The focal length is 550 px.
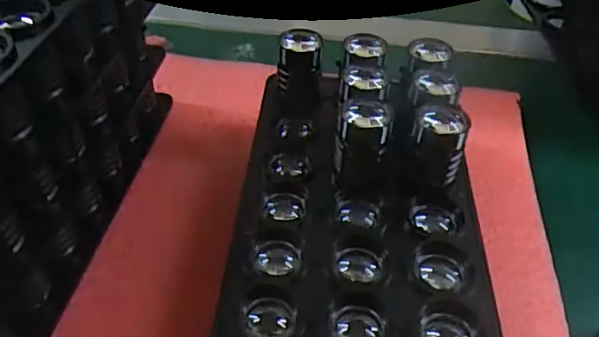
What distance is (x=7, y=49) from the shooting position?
0.615 feet

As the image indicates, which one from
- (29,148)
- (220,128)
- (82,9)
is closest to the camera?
(29,148)

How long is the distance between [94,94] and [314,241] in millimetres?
123

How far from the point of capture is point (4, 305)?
7.90 inches

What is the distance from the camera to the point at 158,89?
1.139 feet

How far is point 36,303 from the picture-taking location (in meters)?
0.222

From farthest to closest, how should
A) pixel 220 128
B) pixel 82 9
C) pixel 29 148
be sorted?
pixel 220 128, pixel 82 9, pixel 29 148

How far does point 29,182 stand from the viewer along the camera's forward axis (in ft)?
0.680

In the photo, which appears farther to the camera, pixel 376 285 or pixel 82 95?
pixel 82 95

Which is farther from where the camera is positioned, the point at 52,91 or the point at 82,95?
the point at 82,95

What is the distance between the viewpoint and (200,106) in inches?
13.20

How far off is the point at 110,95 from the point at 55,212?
0.223 feet

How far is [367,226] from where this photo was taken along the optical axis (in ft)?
0.752

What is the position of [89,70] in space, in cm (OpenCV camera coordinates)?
(-9.4, -4.4, 24.4)

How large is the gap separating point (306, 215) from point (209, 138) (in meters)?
0.110

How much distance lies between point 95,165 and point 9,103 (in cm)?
7.9

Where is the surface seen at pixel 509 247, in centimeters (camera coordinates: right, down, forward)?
(10.1, 3.8, 26.4)

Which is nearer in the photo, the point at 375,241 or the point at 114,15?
the point at 375,241

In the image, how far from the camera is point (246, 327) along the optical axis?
0.187 m

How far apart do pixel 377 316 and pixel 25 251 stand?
136 millimetres

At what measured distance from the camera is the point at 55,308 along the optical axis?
0.236 m

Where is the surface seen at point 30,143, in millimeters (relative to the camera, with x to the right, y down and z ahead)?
(-101, -9, 205)

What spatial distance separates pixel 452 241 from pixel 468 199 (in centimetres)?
2.4
